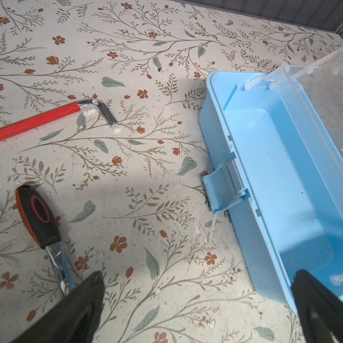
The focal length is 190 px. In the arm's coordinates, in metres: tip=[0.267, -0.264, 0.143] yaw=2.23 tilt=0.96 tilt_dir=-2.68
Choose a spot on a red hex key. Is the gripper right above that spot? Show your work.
Red hex key: pixel (14, 131)
Spot straight below the gripper: (163, 278)
Error right in the image ~ -0.177 m
Error up in the image ~ 0.137 m
Image right, in the arm's axes = (cos(yaw), sin(yaw)) = (cos(2.23), sin(2.23)) = (-0.612, 0.790)
Image up, in the arm's axes = (-sin(yaw), cos(yaw)) = (-0.790, -0.612)
Move = error right * image right + error up * image up = -0.177 * (-0.612, 0.790) + 0.137 * (-0.790, -0.612) = (0.000, -0.224) m
Goal = tip + move = (0.267, -0.264) + (0.000, -0.224) = (0.267, -0.488) m
Distance to move = sqrt(0.000**2 + (-0.224)**2) = 0.224 m
Lined up (within 0.02 m)? 0.224 >= 0.02, so no
